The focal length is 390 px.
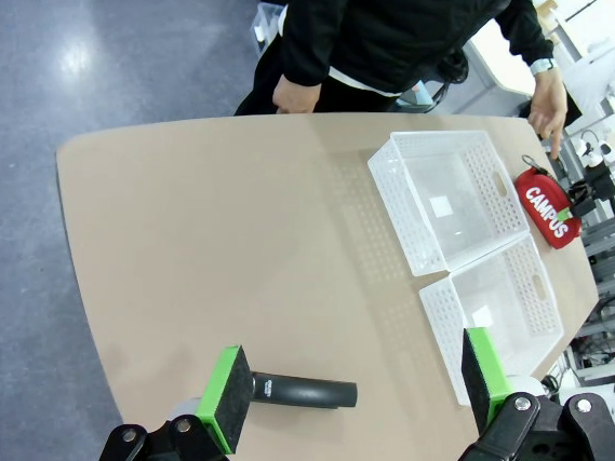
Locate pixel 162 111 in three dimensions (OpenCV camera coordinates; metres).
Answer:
(-0.575, -0.472, 1.438)

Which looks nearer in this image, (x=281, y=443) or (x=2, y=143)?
(x=281, y=443)

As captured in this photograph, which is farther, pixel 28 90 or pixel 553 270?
pixel 28 90

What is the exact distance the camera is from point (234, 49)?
174.1 centimetres

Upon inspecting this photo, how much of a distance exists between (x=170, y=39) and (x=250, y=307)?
159.8 centimetres

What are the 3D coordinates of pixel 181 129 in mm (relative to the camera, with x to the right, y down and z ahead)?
(-157, -126, 460)

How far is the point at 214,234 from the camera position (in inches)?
17.29

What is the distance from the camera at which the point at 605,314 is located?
2100 millimetres

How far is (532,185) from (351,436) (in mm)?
693

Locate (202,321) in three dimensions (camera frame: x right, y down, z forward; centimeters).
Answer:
(-11.2, 9.6, 39.9)

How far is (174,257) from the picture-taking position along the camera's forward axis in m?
0.41

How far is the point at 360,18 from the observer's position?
59.7 centimetres

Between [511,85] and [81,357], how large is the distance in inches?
62.26

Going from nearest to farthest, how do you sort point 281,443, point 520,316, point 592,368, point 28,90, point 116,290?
1. point 116,290
2. point 281,443
3. point 520,316
4. point 28,90
5. point 592,368

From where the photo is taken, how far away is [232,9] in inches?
72.60

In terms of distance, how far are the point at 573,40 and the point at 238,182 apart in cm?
319.6

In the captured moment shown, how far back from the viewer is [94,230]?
371 millimetres

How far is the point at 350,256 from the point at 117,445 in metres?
0.45

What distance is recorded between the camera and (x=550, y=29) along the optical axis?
241.0 centimetres

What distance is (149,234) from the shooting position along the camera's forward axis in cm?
40.1

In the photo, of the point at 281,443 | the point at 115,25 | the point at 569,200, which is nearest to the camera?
the point at 281,443

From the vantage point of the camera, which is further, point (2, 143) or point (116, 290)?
point (2, 143)

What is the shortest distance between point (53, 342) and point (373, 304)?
3.296 ft
